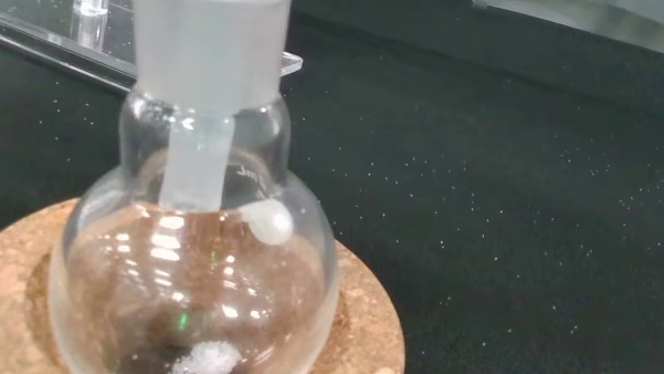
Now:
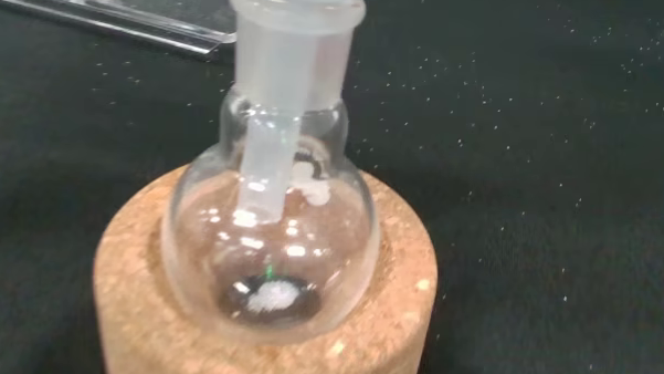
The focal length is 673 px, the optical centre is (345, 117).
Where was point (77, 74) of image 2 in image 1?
[28, 105]
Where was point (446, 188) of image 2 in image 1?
[422, 289]
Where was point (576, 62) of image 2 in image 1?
[573, 189]
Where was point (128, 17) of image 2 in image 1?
[104, 63]
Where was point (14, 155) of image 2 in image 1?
out of view
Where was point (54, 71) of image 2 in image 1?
[3, 98]
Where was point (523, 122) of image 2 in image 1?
[514, 236]
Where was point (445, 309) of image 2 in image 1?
out of view
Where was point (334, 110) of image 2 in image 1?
moved
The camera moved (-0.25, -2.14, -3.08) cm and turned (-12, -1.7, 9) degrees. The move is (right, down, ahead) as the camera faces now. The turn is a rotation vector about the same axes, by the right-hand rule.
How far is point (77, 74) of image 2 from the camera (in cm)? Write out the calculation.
Same point in image 1: (28, 105)
Lens distortion: small
With the camera's turn undone = (28, 105) rotated by (12, 1.7, -9) degrees = (38, 12)
Shift in y = 12 - 74 = -62 px
Pixels from centre = 12 - 117 = -105 px
Depth = (focal length · move down - pixels from centre · move ahead) / shift = (673 · (-2.14) - (-105) · (-3.08)) / (-62) = (-1440.22 - 323.4) / (-62) = -1763.62 / (-62) = 28.4 cm
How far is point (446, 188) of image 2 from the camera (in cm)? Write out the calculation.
Same point in image 1: (422, 289)
Lens distortion: small
With the camera's turn undone = (422, 289) rotated by (12, 1.7, -9) degrees = (454, 130)
Shift in y = 130 - 188 = -58 px
Pixels from centre = 130 - 117 = 13 px
Depth = (focal length · move down - pixels from centre · move ahead) / shift = (673 · (-2.14) - 13 · (-3.08)) / (-58) = (-1440.22 - (-40.04)) / (-58) = -1400.18 / (-58) = 24.1 cm
